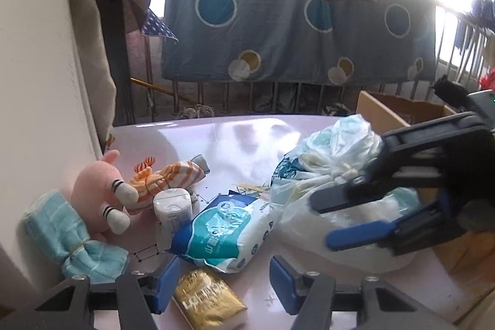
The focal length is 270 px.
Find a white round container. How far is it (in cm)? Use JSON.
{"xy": [173, 207], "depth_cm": 30.8}
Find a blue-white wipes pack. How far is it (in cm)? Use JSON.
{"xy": [229, 237], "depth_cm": 28.9}
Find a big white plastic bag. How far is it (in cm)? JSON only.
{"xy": [308, 227], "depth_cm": 30.8}
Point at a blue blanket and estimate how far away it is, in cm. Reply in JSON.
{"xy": [294, 21], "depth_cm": 116.2}
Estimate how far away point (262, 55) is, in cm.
128.9
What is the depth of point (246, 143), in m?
0.52
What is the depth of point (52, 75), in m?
0.28
